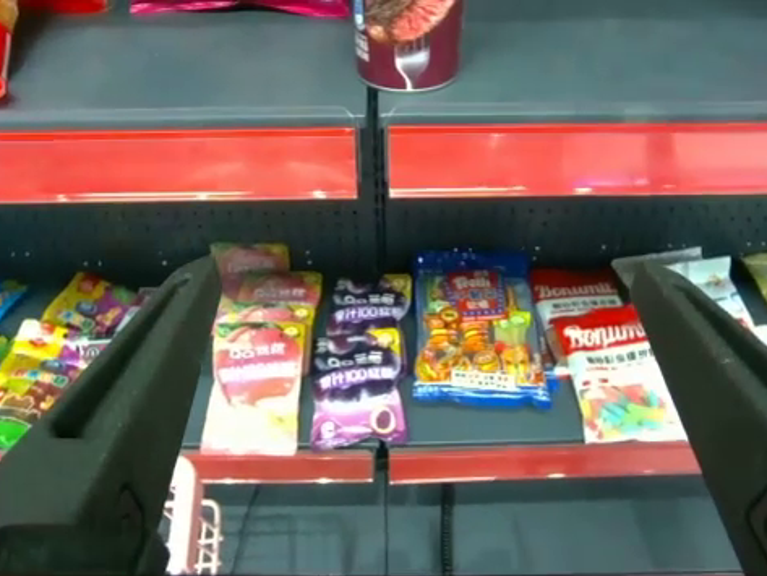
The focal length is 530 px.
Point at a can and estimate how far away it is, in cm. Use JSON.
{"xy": [407, 30], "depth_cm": 29.1}
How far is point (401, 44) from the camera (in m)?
0.30
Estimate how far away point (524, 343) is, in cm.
66.5
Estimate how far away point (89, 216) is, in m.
0.70
